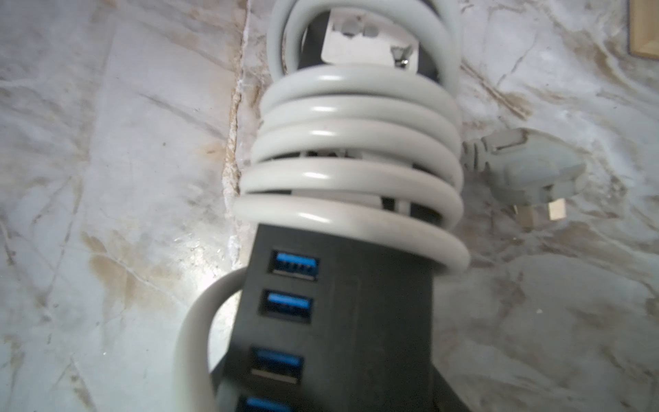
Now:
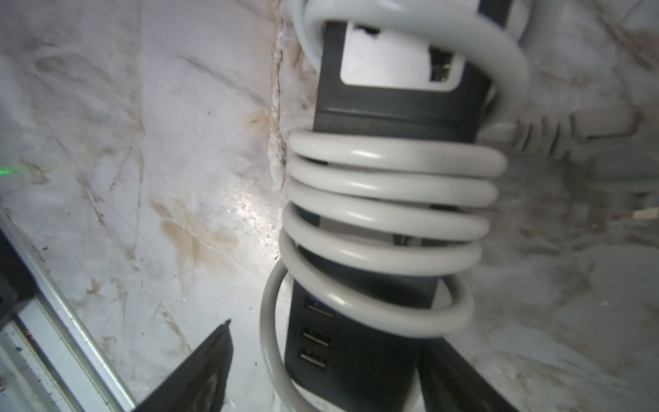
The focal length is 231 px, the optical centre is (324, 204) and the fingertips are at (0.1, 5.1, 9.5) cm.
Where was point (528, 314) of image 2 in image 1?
[479, 329]
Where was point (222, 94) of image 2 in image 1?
[180, 127]
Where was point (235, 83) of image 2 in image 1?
[194, 119]
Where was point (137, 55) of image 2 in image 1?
[96, 92]
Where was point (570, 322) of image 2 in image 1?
[516, 334]
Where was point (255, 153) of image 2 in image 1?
[209, 182]
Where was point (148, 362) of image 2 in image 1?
out of view
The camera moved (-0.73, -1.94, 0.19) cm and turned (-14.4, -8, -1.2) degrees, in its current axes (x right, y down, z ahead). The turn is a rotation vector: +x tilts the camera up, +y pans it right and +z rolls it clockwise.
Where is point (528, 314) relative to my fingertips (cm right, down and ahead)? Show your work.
Match in image 1: (479, 329)
Lens distortion: small
Corrected for the turn = (479, 329) rotated by (14.4, 8, 1.2) degrees = (509, 274)
Shift in y = 274 - 314 = -40 px
Pixels from centre = 274 - 204 = 70 px
Depth = (focal length × move down - pixels from centre × move ahead) / shift = (231 × (-1.94) - 70 × 0.19) / (-40) = (-448.14 - 13.3) / (-40) = -461.44 / (-40) = 11.5 cm
Right of the camera ≈ 10.2 cm
Down from the camera ≈ 5.1 cm
From the fingertips = (right, down, depth) - fingertips = (10.2, 5.1, 11.5) - (0.1, 5.1, 9.5) = (10.1, 0.0, 2.0) cm
Between the fingers? no
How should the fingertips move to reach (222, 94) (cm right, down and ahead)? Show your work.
Match in image 1: (180, 127)
Lens distortion: small
Corrected for the turn = (180, 127) rotated by (14.4, 8, 1.2) degrees = (210, 61)
Shift in y = 61 - 94 = -33 px
Pixels from centre = 61 - 204 = -143 px
Depth = (focal length × move down - pixels from centre × move ahead) / shift = (231 × (-1.94) - (-143) × 0.19) / (-33) = (-448.14 - (-27.17)) / (-33) = -420.97 / (-33) = 12.8 cm
Right of the camera ≈ -5.7 cm
Down from the camera ≈ -5.7 cm
From the fingertips = (right, down, depth) - fingertips = (-5.7, -5.7, 12.8) - (0.1, 5.1, 9.5) = (-5.8, -10.8, 3.3) cm
Between the fingers? no
